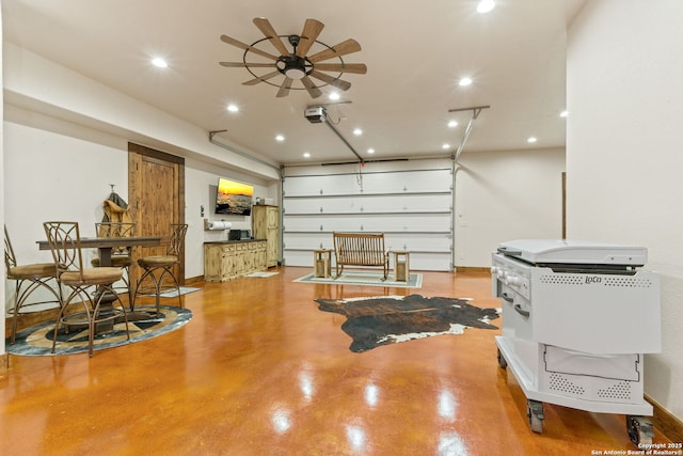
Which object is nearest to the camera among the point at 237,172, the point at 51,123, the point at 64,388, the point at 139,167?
the point at 64,388

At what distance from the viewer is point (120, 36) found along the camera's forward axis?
8.93ft

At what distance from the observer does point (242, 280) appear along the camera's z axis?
5.98 m

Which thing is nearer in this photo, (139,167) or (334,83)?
(334,83)

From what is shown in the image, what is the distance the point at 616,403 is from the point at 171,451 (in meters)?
2.21

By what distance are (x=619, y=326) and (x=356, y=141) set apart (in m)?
5.61

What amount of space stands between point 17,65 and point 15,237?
72.3 inches

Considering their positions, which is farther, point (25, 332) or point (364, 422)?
point (25, 332)

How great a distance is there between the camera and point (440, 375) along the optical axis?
2.09 metres

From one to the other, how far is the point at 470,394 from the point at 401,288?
126 inches

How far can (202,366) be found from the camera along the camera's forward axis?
2215mm

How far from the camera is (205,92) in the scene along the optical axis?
12.7ft

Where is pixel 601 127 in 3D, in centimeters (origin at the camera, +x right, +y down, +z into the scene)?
(183, -71, 196)

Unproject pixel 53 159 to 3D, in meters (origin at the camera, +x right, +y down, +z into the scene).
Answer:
(-3.63, -0.86, 3.52)

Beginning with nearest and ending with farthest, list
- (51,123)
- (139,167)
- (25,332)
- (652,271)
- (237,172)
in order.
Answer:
(652,271)
(25,332)
(51,123)
(139,167)
(237,172)

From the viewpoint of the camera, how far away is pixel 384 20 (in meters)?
2.53

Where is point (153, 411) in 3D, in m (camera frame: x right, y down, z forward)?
(-1.13, 1.10, 1.67)

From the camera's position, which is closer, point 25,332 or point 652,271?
point 652,271

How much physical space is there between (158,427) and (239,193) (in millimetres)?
5842

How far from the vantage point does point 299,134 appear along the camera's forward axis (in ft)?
18.8

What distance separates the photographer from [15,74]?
9.39 ft

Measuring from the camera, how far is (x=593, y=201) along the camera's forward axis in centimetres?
204

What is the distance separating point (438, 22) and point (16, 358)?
4.69m
